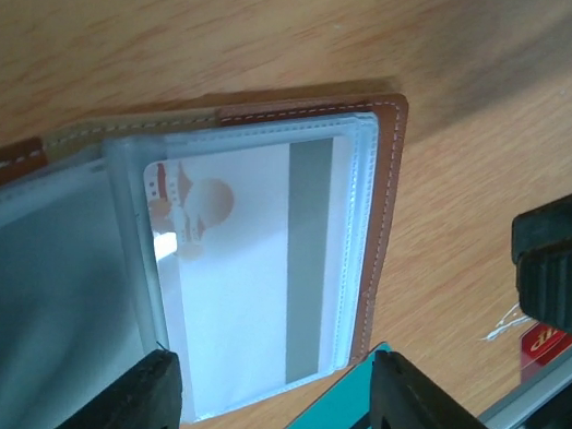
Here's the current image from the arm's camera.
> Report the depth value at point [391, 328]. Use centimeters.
17.9
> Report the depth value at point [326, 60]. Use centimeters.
11.3
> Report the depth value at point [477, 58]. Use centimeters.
13.7
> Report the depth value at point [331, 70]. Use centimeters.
11.5
